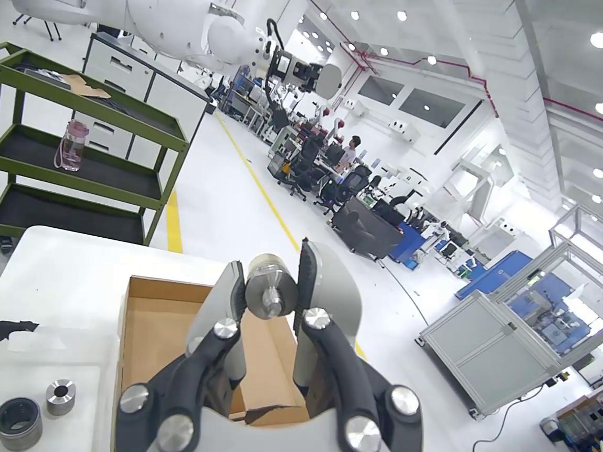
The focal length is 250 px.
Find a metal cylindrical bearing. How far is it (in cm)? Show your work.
Location: (60, 394)
Opposite edges: (46, 397), (74, 397)
Apparent size = 74 - 46 = 28 px
Real size ≈ 3.8 cm
Depth = focal length * real size / apparent size = 250 * 3.8 / 28 = 33.9 cm
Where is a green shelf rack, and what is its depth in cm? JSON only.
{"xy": [25, 151], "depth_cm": 95.1}
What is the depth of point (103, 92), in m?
1.013
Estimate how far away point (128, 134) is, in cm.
162.7
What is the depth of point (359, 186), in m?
4.283
